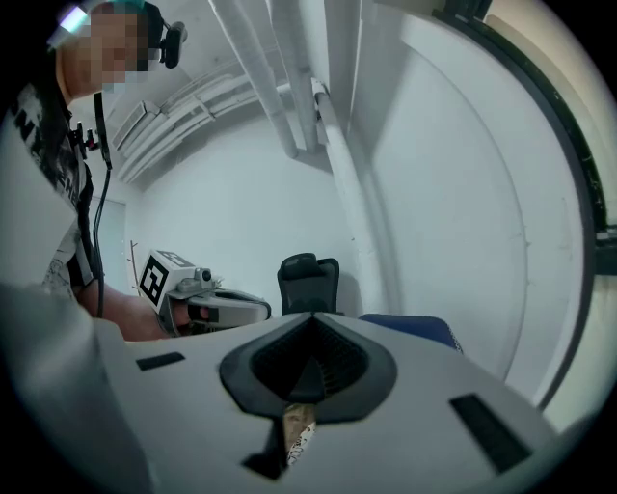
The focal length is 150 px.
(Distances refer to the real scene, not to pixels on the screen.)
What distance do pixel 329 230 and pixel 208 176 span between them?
1.529m

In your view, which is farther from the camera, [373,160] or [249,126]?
[249,126]

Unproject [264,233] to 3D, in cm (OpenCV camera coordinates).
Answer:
(-42.6, -9.2, 130.6)

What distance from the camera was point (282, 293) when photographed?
112.8cm

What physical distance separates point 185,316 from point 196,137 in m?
2.550

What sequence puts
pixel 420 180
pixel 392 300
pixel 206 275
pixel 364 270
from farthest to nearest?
pixel 392 300, pixel 364 270, pixel 420 180, pixel 206 275

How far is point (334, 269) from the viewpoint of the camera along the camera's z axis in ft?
3.290

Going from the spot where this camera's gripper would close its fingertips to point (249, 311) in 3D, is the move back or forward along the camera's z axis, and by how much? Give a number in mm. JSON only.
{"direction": "forward", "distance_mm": 68}

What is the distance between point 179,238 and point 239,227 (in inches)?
36.84

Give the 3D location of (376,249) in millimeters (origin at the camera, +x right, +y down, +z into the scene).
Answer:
(318, 27, 669)

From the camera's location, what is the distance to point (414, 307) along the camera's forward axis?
633 mm

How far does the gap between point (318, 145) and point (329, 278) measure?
1.238m

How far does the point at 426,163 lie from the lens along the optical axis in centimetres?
36.9

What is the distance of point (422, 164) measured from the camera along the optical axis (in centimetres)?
38.9

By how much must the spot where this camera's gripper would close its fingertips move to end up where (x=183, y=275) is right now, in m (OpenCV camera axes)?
(-0.182, -0.006, 0.067)

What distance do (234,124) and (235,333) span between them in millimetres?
2232

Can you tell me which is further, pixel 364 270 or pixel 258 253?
pixel 258 253

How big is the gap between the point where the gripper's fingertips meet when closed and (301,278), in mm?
1018

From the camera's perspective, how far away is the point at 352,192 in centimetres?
66.9

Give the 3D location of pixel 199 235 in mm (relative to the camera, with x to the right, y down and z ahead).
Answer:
(-1257, -90, 1403)

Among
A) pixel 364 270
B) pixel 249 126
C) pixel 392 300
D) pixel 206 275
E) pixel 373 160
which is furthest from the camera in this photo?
pixel 249 126

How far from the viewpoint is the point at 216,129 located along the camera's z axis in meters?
1.432

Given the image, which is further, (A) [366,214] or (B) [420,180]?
(A) [366,214]

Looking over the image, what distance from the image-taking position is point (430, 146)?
0.320m

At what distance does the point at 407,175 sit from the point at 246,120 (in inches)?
75.88

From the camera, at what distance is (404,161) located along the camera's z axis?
19.08 inches

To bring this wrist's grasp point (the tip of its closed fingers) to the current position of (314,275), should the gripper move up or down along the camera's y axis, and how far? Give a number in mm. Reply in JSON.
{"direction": "down", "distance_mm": 179}
